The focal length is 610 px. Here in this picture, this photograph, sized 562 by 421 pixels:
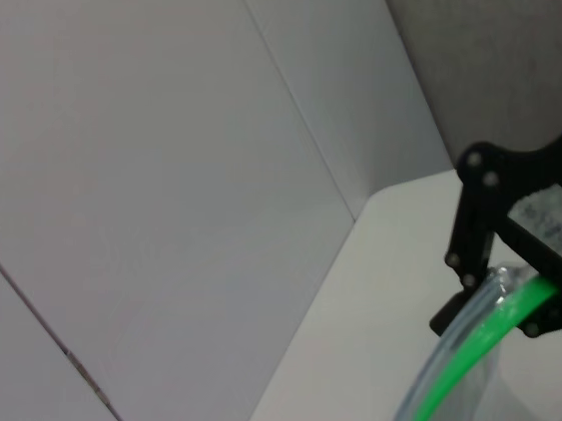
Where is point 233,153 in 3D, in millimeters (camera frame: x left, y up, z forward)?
(44, 53, 555)

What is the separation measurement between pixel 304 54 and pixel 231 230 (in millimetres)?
249

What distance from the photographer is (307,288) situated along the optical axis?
613mm

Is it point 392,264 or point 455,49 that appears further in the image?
point 455,49

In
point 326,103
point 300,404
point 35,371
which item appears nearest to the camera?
point 35,371

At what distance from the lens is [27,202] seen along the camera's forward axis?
15.11 inches

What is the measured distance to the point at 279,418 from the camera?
49.8 cm

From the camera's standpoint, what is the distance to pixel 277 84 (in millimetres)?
629

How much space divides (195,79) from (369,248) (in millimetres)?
266

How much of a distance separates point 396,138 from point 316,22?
0.205m

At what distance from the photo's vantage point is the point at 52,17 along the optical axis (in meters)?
0.422

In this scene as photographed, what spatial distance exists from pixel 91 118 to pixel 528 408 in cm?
35.2

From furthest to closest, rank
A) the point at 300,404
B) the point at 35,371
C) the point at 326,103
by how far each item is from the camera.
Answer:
the point at 326,103 → the point at 300,404 → the point at 35,371

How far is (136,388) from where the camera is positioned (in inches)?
16.75

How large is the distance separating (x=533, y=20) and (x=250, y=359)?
0.534 metres

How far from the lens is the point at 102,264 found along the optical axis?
0.421 meters

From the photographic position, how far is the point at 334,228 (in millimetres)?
672

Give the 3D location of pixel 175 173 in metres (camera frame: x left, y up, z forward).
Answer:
(0.086, 0.030, 0.492)

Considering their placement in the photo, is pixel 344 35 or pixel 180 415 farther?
pixel 344 35

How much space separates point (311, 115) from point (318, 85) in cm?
4.3

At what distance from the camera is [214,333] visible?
1.631 feet

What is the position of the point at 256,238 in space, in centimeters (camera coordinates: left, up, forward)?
(2.3, -2.6, 56.1)
